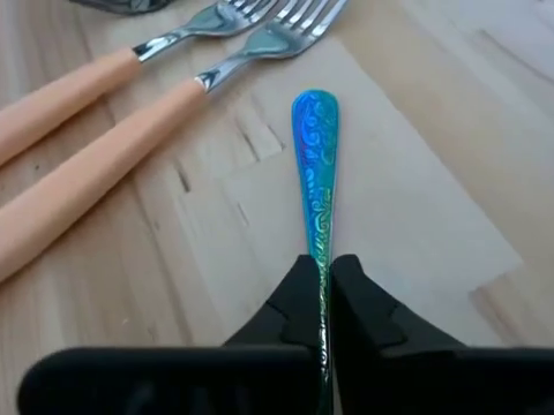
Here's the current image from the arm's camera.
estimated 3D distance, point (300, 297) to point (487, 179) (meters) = 0.064
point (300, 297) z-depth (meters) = 0.077
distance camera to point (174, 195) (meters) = 0.107
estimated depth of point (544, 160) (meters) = 0.102
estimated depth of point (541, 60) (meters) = 0.116
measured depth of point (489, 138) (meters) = 0.106
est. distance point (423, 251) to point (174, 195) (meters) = 0.069
